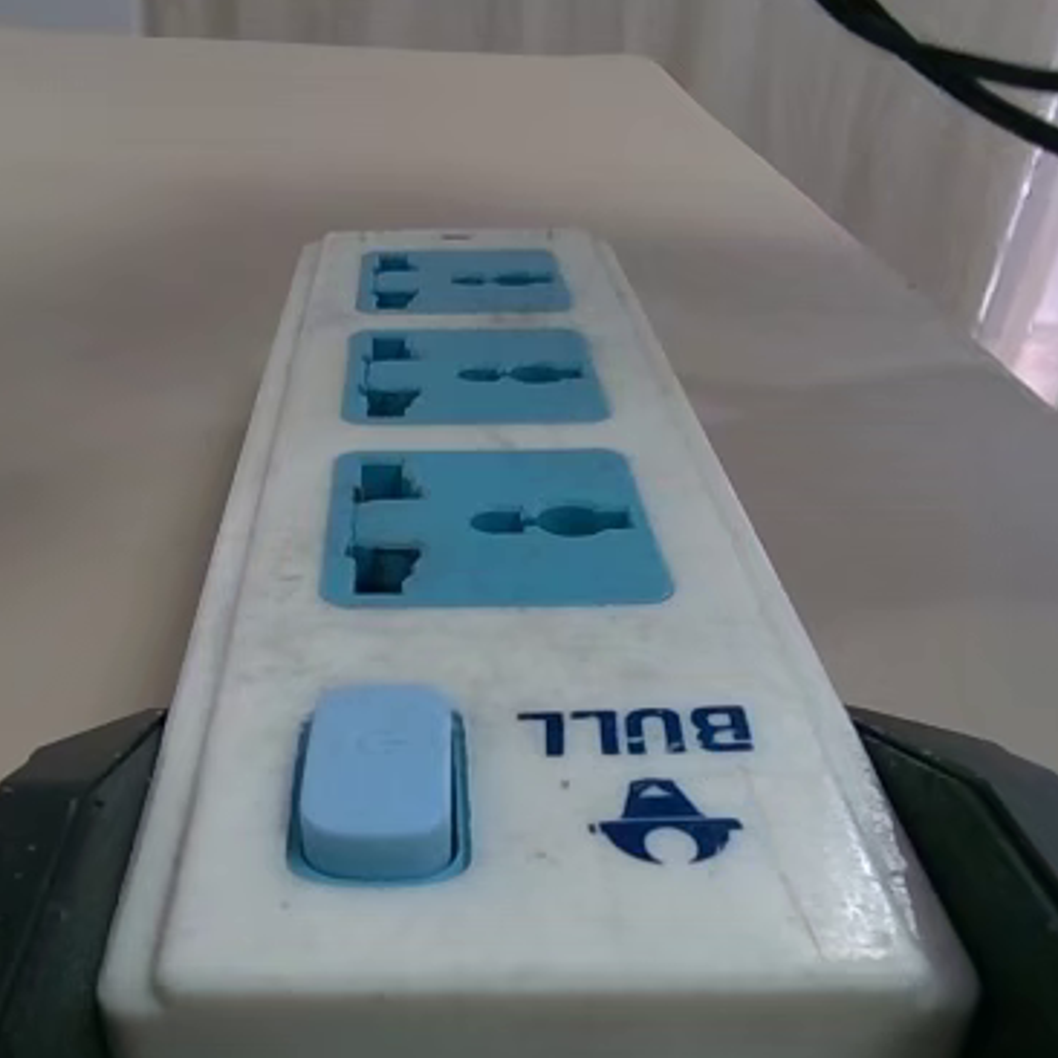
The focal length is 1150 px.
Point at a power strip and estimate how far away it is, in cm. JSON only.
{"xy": [521, 906], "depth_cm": 7.7}
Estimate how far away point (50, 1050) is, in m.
0.066
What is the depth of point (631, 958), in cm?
7.3
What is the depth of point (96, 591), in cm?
17.1
